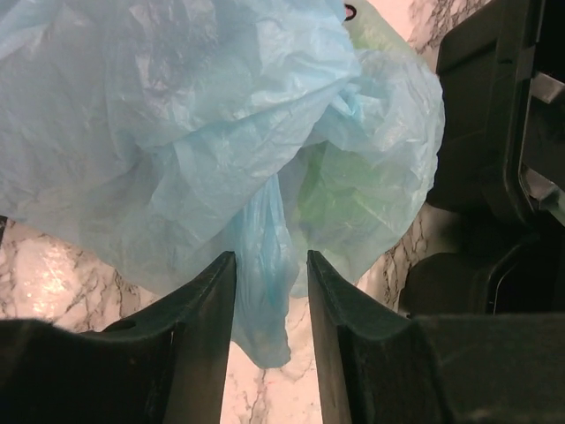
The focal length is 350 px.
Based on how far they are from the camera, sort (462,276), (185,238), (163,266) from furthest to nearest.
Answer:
1. (462,276)
2. (163,266)
3. (185,238)

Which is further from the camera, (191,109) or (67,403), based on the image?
(191,109)

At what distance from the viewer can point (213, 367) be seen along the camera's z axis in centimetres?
10.0

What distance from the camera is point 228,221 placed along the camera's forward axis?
0.452ft

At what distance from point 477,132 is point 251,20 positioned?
0.222 meters

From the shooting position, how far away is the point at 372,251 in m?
0.195

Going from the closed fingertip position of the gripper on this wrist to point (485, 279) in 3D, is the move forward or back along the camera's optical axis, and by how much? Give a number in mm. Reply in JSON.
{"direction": "forward", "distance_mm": 72}

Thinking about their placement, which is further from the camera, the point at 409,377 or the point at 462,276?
the point at 462,276

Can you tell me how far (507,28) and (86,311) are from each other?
356mm

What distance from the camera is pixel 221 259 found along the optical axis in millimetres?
134

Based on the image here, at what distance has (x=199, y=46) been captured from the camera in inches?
4.30

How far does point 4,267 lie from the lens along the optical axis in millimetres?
225

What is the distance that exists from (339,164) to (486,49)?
193 millimetres

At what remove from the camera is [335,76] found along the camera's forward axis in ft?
0.388

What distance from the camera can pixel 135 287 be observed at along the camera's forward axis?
0.249 meters

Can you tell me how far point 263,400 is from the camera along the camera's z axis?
0.280 m

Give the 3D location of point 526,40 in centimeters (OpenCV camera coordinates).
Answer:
(16.2, -11.6, 23.0)

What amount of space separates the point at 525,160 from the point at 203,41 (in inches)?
8.67

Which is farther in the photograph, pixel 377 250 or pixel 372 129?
pixel 377 250

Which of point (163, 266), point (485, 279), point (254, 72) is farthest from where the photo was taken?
point (485, 279)

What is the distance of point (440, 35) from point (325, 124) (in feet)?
0.884

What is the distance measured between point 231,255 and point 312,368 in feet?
0.647

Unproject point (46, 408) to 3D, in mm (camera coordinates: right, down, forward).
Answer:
(-26, 21, 37)

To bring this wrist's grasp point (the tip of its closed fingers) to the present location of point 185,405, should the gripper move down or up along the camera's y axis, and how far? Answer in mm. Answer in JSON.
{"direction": "down", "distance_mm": 22}

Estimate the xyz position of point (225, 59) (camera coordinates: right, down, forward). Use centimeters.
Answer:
(-1.9, -4.8, 10.8)

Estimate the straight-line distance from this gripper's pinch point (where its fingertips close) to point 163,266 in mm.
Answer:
51

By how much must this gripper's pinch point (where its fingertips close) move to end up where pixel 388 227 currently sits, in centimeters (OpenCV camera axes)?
(6.1, -1.2, 3.4)
